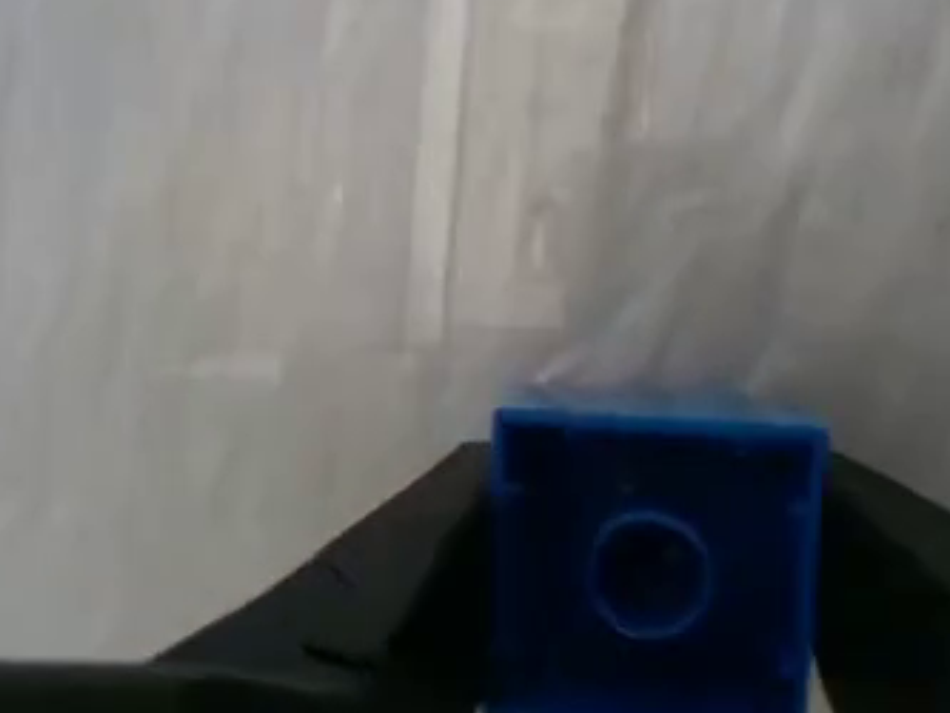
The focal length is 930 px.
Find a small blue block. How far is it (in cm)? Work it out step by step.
Location: (654, 491)
Endpoints: (495, 553), (813, 579)
Span in the image = √((813 - 495)² + (579 - 553)²) = 319 px
Physical span ≈ 2.9 cm
Distance from the camera = focal length × physical span / span in the image = 930 × 2.9 / 319 = 8.5 cm
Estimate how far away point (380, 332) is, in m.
0.113
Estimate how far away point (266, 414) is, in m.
0.116
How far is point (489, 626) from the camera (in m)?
0.090
